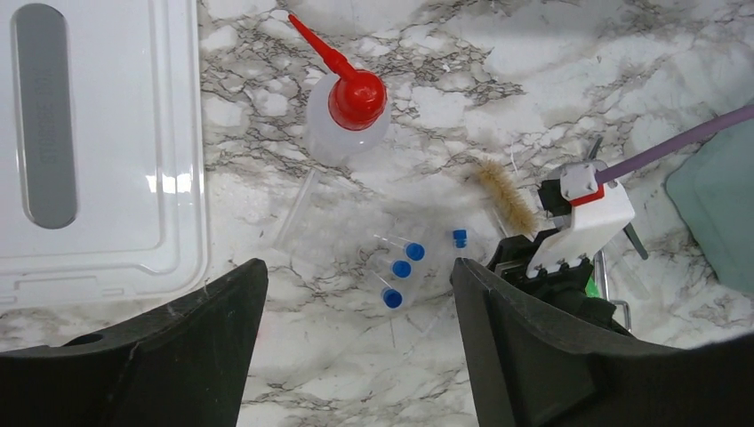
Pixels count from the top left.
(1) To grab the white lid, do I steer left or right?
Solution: Left
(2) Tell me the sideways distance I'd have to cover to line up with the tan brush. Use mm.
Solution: Right 146 mm
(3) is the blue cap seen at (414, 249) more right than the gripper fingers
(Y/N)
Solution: Y
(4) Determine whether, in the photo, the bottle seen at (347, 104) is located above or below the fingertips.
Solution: Above
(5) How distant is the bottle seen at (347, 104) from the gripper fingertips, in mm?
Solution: 110 mm
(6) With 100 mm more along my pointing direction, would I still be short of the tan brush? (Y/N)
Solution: Y
